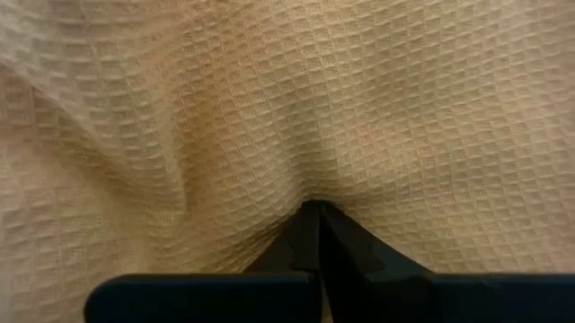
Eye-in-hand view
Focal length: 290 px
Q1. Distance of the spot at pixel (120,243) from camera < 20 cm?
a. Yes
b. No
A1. a

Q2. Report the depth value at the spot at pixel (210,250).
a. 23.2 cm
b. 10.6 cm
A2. b

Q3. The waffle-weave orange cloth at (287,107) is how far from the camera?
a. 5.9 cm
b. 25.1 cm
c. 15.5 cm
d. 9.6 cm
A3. d

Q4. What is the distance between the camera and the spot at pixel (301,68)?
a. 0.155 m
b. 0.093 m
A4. b

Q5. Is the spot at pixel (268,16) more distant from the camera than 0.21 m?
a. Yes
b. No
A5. b

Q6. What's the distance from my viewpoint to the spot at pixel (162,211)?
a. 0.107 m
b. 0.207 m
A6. a

